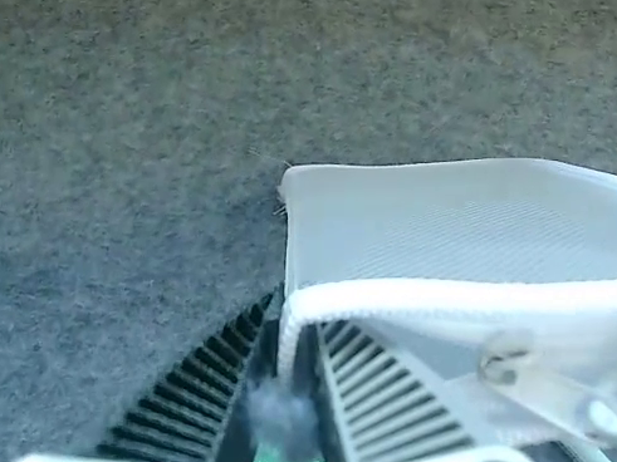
(1) what's the real distance the spot at <444, 137> to the spot at <616, 360>
1: 222 mm
2: 1336 mm
3: 403 mm
4: 734 mm
Solution: 1
(2) Estimate the distance from the camera to the spot at <446, 363>.
1: 85 mm
2: 121 mm
Solution: 2
(3) Checking: how far is the spot at <272, 201> from my camera right now?
1: 303 mm
2: 593 mm
Solution: 1
(4) Estimate depth: the spot at <616, 360>.
1: 84 mm
2: 122 mm
Solution: 2
(5) Give me the range from the camera to the spot at <35, 129>.
1: 315 mm
2: 165 mm
3: 603 mm
4: 1155 mm
Solution: 1
(6) How far away does the spot at <417, 446> sit from the point where this was shot?
1: 54 mm
2: 85 mm
Solution: 2
(7) Is the separation between the spot at <245, 379> and the camera under 190 mm?
1: Yes
2: No
Solution: 1
